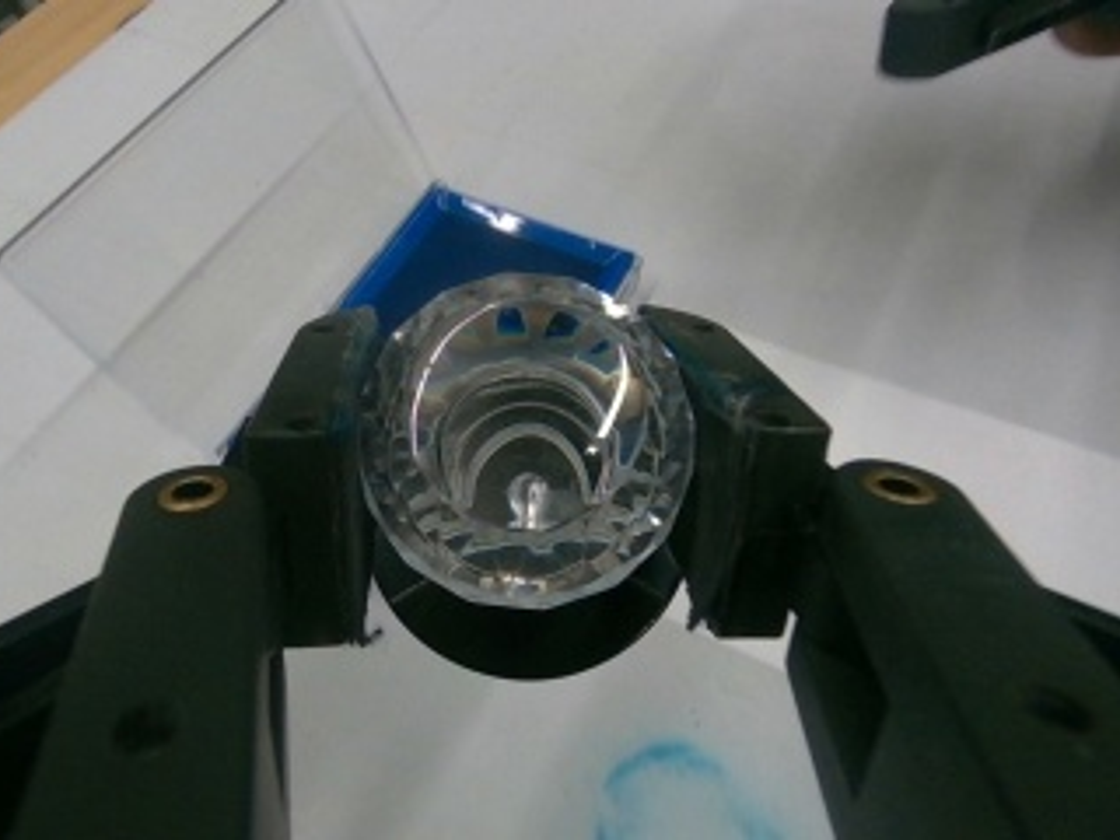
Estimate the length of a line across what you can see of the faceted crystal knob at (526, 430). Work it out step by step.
Real size: about 4.2 cm
Opposite edges: (526, 278), (526, 607)
Size in the image = 607 - 278 = 329 px
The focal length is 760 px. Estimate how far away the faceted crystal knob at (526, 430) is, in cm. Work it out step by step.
Distance from the camera = focal length * real size / size in the image = 760 * 4.2 / 329 = 9.7 cm
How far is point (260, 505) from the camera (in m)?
0.08
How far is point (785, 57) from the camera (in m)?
0.34
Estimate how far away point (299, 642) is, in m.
0.09
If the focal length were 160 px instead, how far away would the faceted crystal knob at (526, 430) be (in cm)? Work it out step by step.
Distance from the camera = focal length * real size / size in the image = 160 * 4.2 / 329 = 2.0 cm
